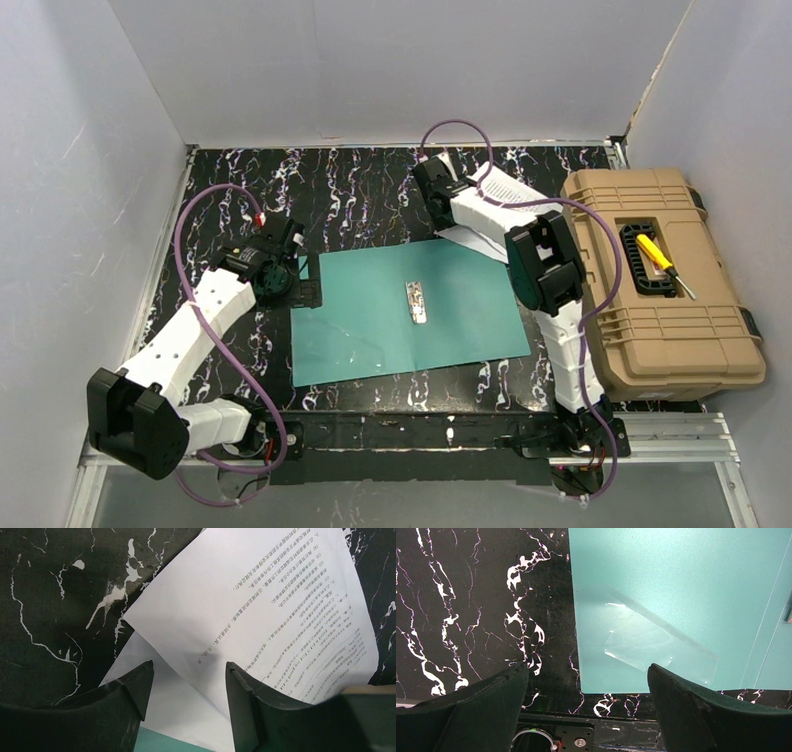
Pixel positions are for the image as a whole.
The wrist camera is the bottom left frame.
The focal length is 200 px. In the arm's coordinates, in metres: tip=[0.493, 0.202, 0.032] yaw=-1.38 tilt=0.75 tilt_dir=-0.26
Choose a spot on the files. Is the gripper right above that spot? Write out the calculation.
Files: pixel (261, 598)
Spot straight below the gripper: (181, 660)
Gap right in the image ≈ 0.075 m
Gap up in the image ≈ 0.049 m
Image right, in the arm's axes = (cos(yaw), sin(yaw)) = (cos(-1.38), sin(-1.38)) = (0.190, -0.982)
Image up, in the arm's axes = (-sin(yaw), cos(yaw)) = (0.982, 0.190)
Move = gap right × image right + gap up × image up = 0.075 × (0.190, -0.982) + 0.049 × (0.982, 0.190) = (0.062, -0.064) m
New position = tip + move = (0.493, 0.202) + (0.062, -0.064) = (0.555, 0.138) m
Distance to move = √(0.062² + (-0.064)²) = 0.089 m
Lined up (within 0.02 m)? 0.089 ≥ 0.02, so no
